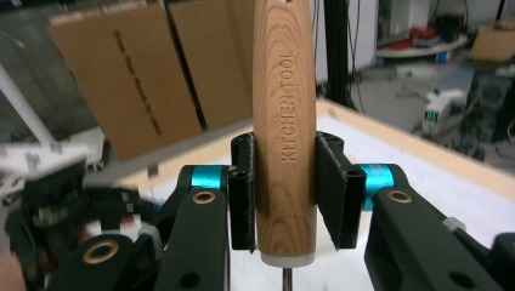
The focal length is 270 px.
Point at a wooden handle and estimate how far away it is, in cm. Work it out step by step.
Pixel: (284, 125)
Endpoints: (255, 133), (315, 133)
Apparent span = 315 - 255 = 60 px
True span ≈ 1.9 cm
Distance = focal length * true span / apparent span = 270 * 1.9 / 60 = 8.6 cm
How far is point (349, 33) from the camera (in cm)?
129.7
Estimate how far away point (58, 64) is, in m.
2.068
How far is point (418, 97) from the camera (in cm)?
198.6
